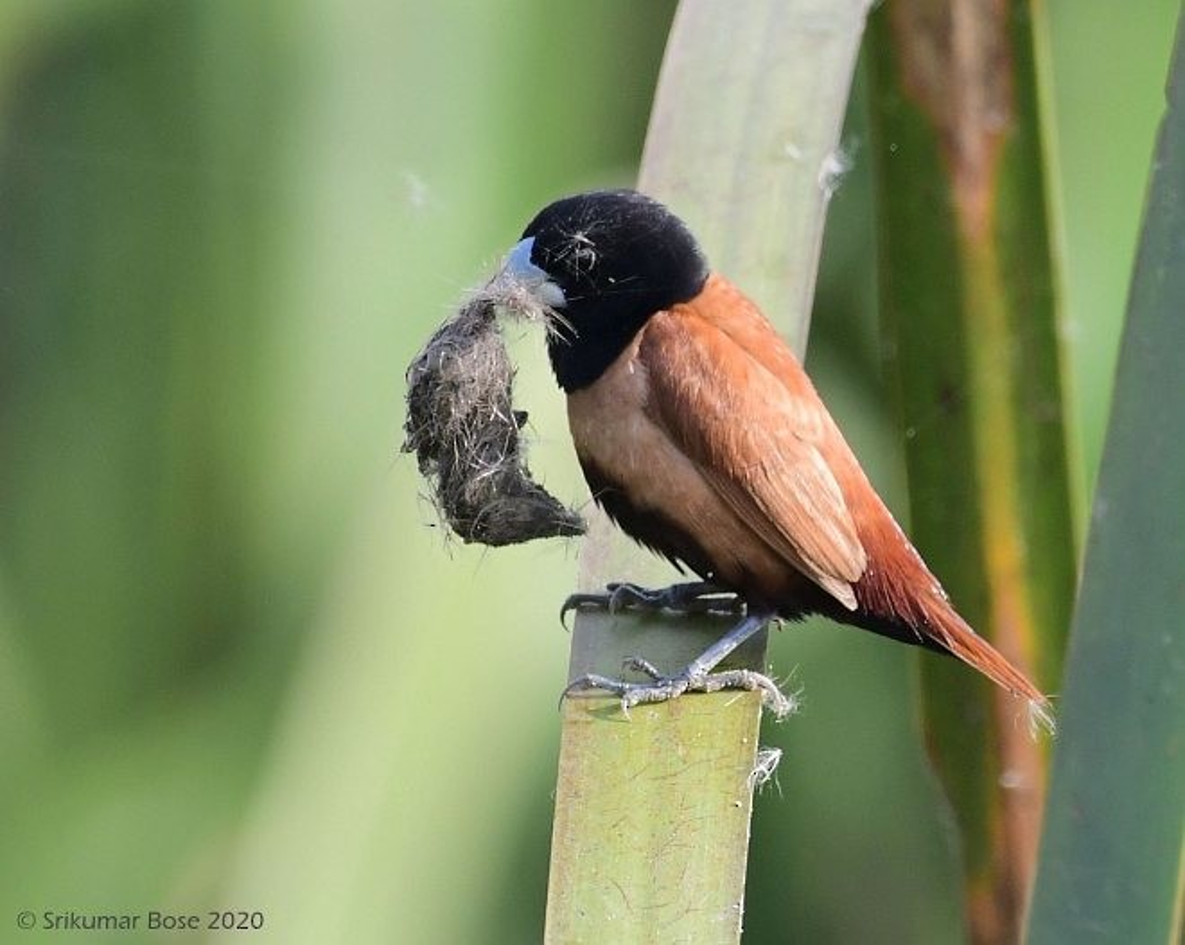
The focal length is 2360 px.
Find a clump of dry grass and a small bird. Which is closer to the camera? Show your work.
Clump of dry grass: pixel (478, 433), depth: about 30.9 cm
Small bird: pixel (719, 450), depth: about 35.3 cm
Comparison: 30.9 < 35.3
Answer: clump of dry grass
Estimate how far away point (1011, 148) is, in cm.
31.7
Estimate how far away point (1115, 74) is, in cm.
35.6
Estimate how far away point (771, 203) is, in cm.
32.4
